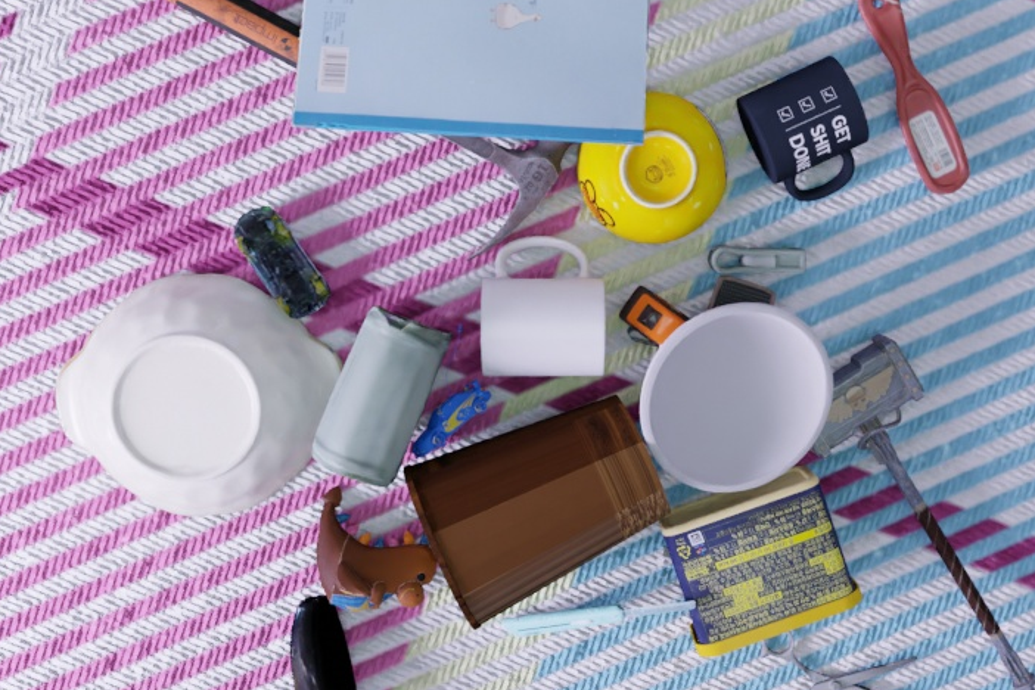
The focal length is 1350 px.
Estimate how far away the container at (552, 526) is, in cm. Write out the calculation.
Endpoints: (430, 548), (646, 445)
Real size ≈ 18.0 cm
Size in pixels = √((646 − 430)² + (548 − 445)²) = 239 px
Depth = focal length × real size ÷ size in pixels = 1350 × 18.0 ÷ 239 = 101.7 cm
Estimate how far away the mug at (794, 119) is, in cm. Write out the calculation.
Endpoints: (783, 76), (837, 191)
Real size ≈ 9.7 cm
Size in pixels = √((837 − 783)² + (191 − 76)²) = 127 px
Depth = focal length × real size ÷ size in pixels = 1350 × 9.7 ÷ 127 = 103.1 cm
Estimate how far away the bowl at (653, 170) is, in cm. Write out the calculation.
Endpoints: (651, 91), (651, 244)
Real size ≈ 11.5 cm
Size in pixels = 244 − 91 = 153 px
Depth = focal length × real size ÷ size in pixels = 1350 × 11.5 ÷ 153 = 101.5 cm
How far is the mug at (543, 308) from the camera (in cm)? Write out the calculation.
Endpoints: (543, 235), (543, 377)
Real size ≈ 10.8 cm
Size in pixels = 377 − 235 = 142 px
Depth = focal length × real size ÷ size in pixels = 1350 × 10.8 ÷ 142 = 102.7 cm
